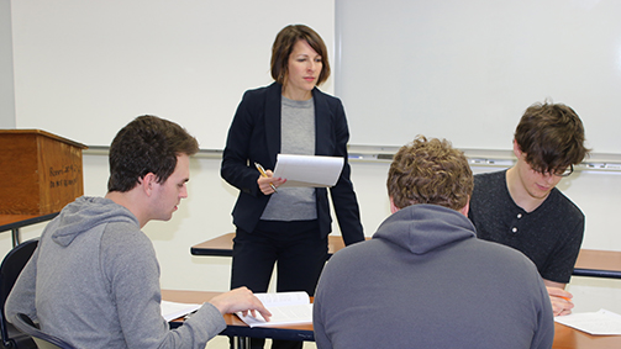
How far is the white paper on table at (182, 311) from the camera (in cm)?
170.9
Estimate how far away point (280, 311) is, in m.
1.714
